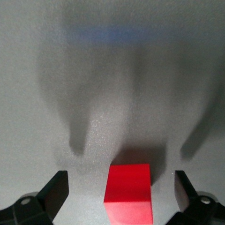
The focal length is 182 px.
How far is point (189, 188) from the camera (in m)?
0.119
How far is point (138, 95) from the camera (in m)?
0.122
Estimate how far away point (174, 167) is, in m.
0.160
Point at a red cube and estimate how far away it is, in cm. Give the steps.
Location: (129, 192)
Opposite edges: (104, 196), (150, 194)
Size in pixels = √((150 − 104)² + (196 − 194)²) = 46 px
Actual size ≈ 3.4 cm
Distance from the camera = focal length × actual size ÷ size in pixels = 182 × 3.4 ÷ 46 = 13.5 cm
